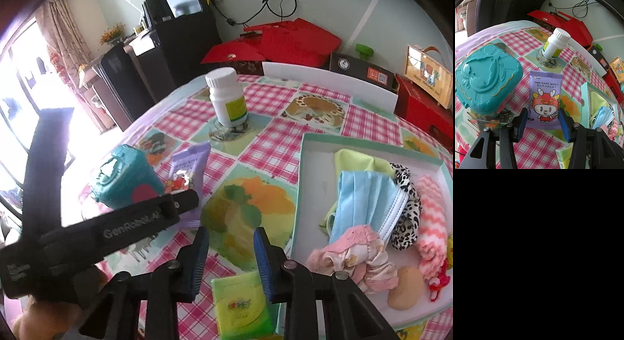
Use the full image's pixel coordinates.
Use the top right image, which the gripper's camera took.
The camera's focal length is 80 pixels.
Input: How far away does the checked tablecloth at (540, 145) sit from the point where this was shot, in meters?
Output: Approximately 0.123m.
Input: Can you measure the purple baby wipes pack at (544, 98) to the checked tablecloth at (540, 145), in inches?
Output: Approximately 3.8in.
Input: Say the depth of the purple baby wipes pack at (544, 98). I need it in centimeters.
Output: Approximately 12.3cm.
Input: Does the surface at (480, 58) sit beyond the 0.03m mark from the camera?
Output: Yes.
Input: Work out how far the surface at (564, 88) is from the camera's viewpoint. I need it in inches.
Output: Approximately 8.5in.
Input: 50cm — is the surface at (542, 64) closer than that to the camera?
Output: Yes.
